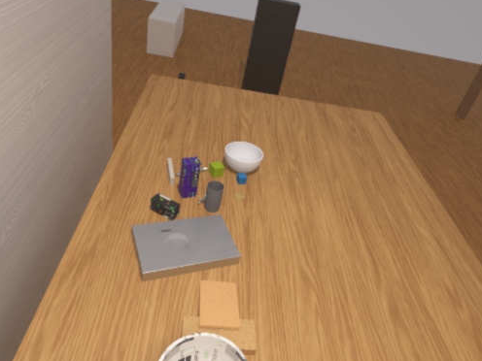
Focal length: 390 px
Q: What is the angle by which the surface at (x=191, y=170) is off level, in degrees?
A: 90
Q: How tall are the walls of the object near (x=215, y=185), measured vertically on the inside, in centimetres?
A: 6
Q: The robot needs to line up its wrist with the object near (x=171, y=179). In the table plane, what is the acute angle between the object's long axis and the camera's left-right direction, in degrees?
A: 77
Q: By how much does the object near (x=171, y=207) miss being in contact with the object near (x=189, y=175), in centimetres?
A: 5
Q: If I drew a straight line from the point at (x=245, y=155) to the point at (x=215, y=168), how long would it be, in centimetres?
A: 14
